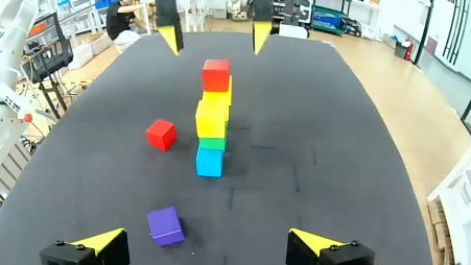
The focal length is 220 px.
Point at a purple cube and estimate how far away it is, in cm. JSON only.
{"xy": [164, 223], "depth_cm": 21.0}
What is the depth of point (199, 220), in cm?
24.3
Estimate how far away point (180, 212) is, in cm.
25.1
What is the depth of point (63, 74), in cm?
244.0
